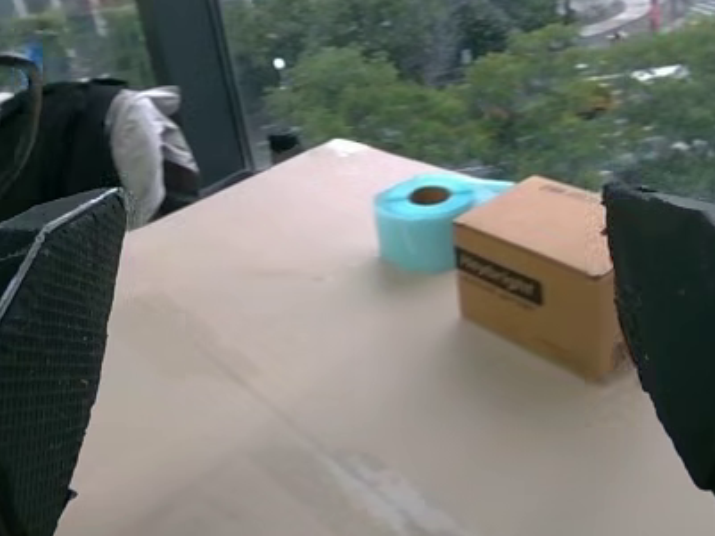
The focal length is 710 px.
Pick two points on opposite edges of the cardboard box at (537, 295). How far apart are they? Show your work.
True size ≈ 13.6 cm
Opposite edges: (520, 182), (547, 358)
Size in the image = sqrt((547 - 520)^2 + (358 - 182)^2) = 178 px
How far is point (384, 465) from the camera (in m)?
0.436
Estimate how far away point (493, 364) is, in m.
0.497
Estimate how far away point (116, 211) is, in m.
0.099
